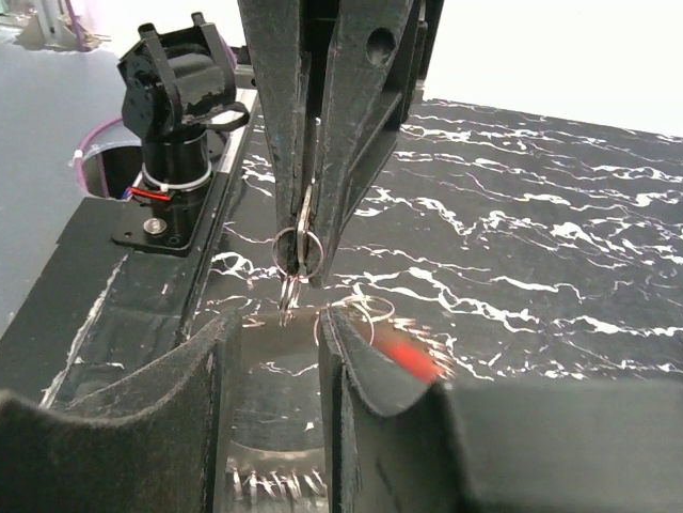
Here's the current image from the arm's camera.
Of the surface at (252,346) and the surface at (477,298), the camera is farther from the surface at (477,298).
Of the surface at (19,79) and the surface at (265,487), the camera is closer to the surface at (265,487).
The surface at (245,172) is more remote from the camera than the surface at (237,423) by 18.9 cm.
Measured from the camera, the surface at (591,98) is 70.5 cm away.
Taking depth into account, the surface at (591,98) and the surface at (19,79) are 78.2 cm apart.
